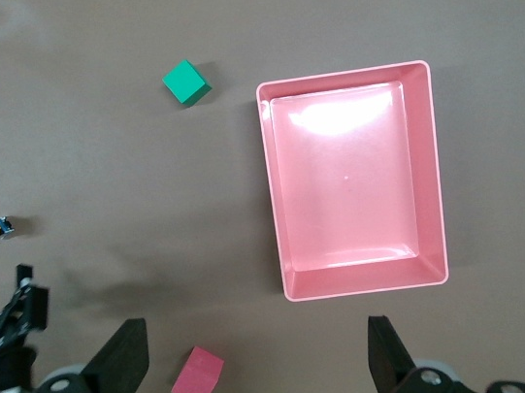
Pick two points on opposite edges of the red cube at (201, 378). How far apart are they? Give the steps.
Real size ≈ 6.4 cm
Edges: (182, 369), (215, 385)
Apparent size = √((215 − 182)² + (385 − 369)²) = 37 px
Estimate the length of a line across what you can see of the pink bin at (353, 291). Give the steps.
Real size ≈ 32.6 cm
Edges: (341, 71), (369, 292)
Apparent size = √((369 − 341)² + (292 − 71)²) = 223 px
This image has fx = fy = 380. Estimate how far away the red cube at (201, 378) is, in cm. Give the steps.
Distance = focal length × real size ÷ apparent size = 380 × 6.4 ÷ 37 = 65.7 cm
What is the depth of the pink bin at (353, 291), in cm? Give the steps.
Distance = focal length × real size ÷ apparent size = 380 × 32.6 ÷ 223 = 55.6 cm
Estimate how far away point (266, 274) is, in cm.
65.9
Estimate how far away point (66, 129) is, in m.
0.643
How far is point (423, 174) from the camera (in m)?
0.577
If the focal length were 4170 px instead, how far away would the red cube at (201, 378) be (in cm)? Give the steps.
Distance = focal length × real size ÷ apparent size = 4170 × 6.4 ÷ 37 = 721.3 cm
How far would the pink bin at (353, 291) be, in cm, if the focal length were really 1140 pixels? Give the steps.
Distance = focal length × real size ÷ apparent size = 1140 × 32.6 ÷ 223 = 166.7 cm
